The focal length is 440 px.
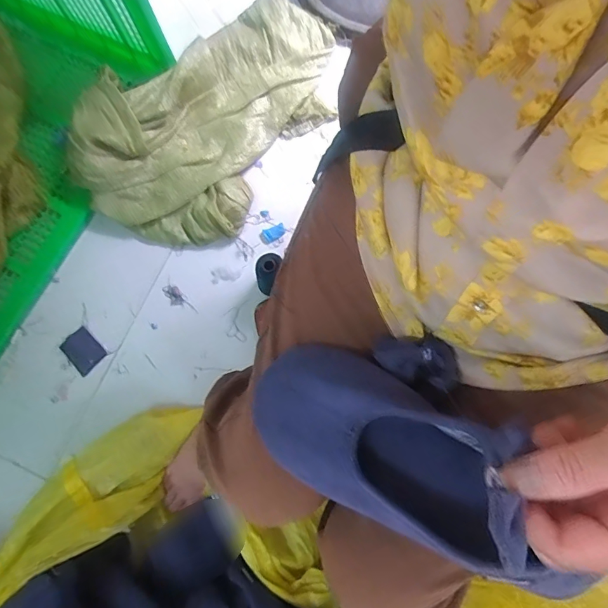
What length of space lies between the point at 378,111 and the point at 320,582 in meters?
0.658

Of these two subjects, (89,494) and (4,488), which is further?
(4,488)

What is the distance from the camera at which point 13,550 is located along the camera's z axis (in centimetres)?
65.9

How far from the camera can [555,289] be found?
0.834 ft

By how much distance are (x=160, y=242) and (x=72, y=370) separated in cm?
29.4

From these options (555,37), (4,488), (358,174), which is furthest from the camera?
(4,488)

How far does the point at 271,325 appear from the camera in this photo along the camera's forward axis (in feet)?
1.282

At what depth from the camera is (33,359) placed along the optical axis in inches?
33.71

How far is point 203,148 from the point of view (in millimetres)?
895

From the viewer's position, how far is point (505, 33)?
172 mm

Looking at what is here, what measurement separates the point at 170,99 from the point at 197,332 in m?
0.469

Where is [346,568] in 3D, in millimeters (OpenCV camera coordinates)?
(34, 203, 338)

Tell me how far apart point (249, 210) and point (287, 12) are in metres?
0.442

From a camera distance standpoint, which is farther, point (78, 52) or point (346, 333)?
point (78, 52)

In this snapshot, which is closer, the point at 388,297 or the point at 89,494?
the point at 388,297

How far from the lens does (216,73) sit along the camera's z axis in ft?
2.955

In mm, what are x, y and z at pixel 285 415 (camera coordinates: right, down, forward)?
(-13, 82, 326)

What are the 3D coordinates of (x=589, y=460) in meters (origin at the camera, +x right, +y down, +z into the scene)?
(0.132, 0.072, 0.197)

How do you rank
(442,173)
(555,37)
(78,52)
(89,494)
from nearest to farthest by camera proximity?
(555,37)
(442,173)
(89,494)
(78,52)

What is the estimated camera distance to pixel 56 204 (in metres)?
0.892

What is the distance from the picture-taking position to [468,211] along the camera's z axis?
261 millimetres

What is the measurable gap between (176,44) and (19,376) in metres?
1.070

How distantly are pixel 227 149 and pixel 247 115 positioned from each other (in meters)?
0.083
